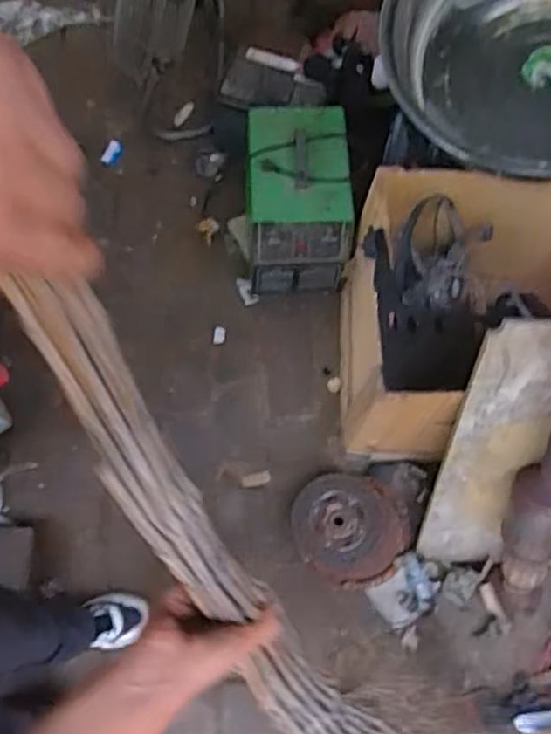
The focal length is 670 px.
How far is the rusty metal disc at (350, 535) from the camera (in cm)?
139.4
